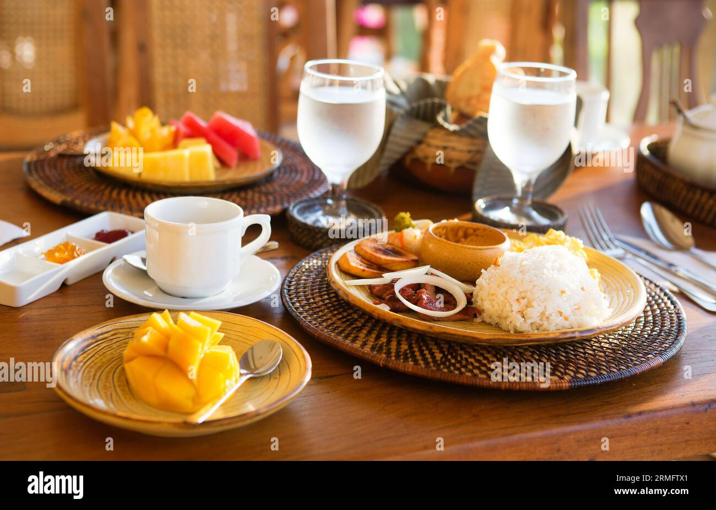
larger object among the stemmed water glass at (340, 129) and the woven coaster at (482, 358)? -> The woven coaster
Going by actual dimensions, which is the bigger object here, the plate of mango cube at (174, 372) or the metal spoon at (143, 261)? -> The plate of mango cube
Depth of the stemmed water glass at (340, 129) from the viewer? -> Roughly 42.6 inches
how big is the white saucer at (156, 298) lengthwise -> Roughly 5.8 inches
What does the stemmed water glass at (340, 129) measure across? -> Roughly 3.3 inches
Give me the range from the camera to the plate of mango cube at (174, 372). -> Roughly 30.1 inches
